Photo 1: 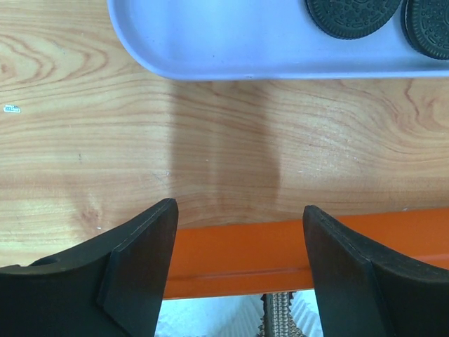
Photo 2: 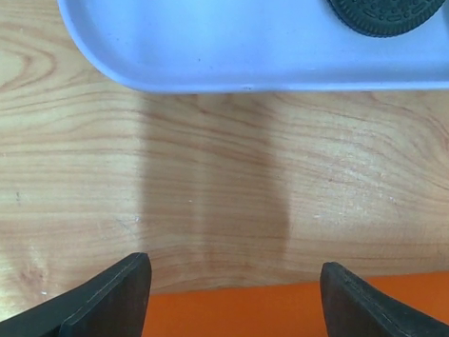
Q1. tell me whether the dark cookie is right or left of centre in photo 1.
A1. Right

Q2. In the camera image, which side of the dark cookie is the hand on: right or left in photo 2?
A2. Left

